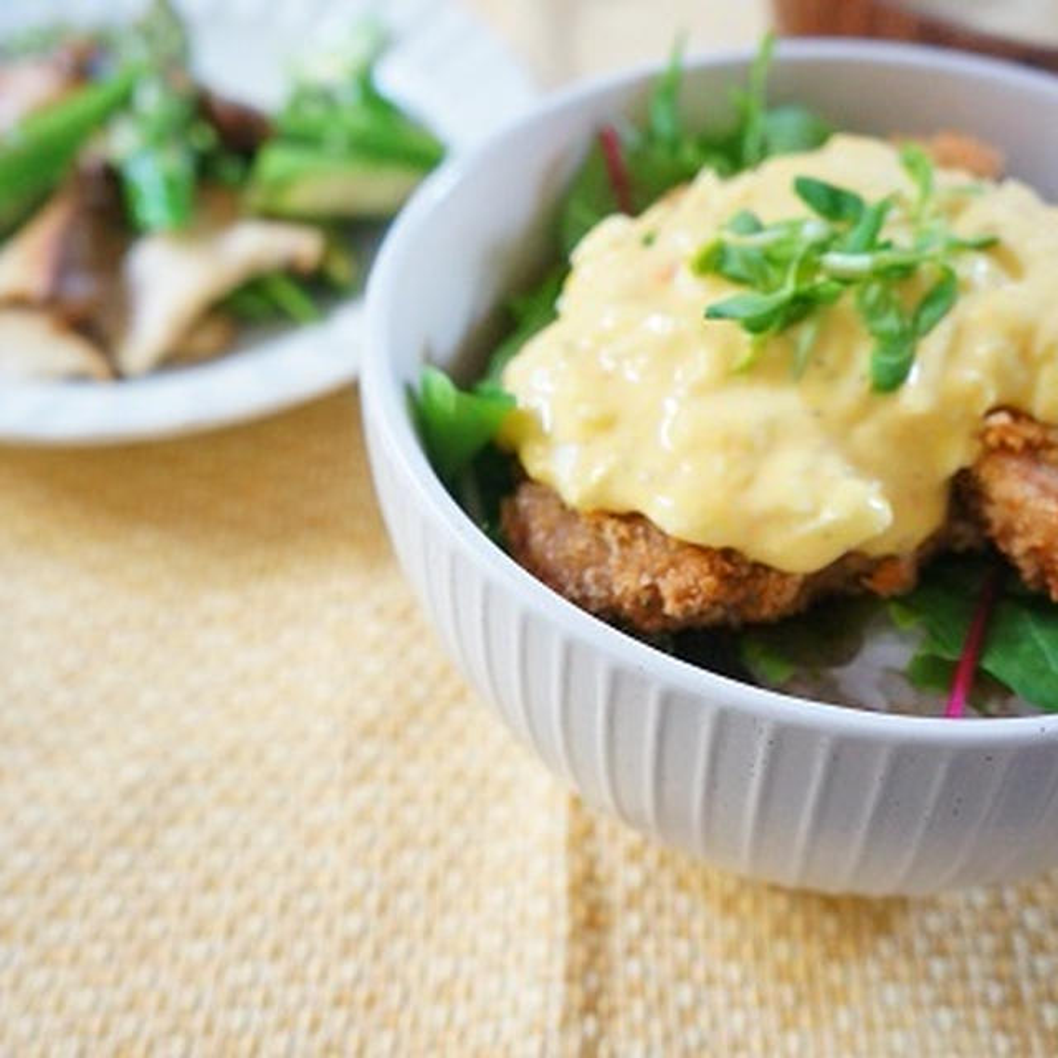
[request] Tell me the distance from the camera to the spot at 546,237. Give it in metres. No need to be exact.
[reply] Relative to the camera, the spot at 546,237 sits at a depth of 0.43 m.
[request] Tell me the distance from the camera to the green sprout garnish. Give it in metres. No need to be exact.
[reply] Relative to the camera, the green sprout garnish sits at a depth of 0.36 m.
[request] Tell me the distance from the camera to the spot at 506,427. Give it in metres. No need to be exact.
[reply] Relative to the camera, the spot at 506,427 sits at a depth of 0.37 m.
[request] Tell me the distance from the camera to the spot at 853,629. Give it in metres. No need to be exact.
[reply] Relative to the camera, the spot at 853,629 sits at a depth of 0.37 m.
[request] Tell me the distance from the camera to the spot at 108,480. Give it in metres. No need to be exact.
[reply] Relative to the camera, the spot at 108,480 sits at a depth of 0.48 m.
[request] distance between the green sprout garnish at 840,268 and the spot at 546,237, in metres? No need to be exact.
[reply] Going straight from the green sprout garnish at 840,268 to the spot at 546,237 covers 0.08 m.
